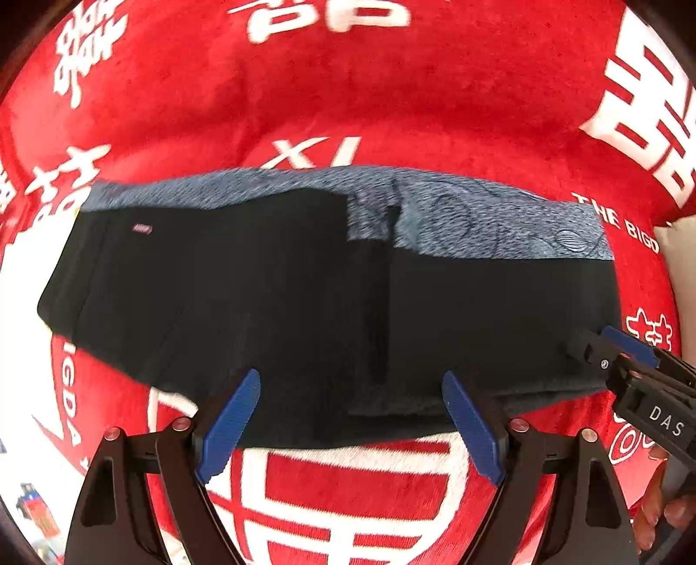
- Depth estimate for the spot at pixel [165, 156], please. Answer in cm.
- about 24.4 centimetres
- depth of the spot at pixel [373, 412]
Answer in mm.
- about 139 millimetres
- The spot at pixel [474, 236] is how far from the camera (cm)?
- about 15.7 centimetres
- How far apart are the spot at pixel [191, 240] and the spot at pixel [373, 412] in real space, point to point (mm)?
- about 185 millimetres
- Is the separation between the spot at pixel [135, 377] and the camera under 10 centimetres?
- no
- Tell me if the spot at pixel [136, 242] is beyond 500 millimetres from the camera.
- no
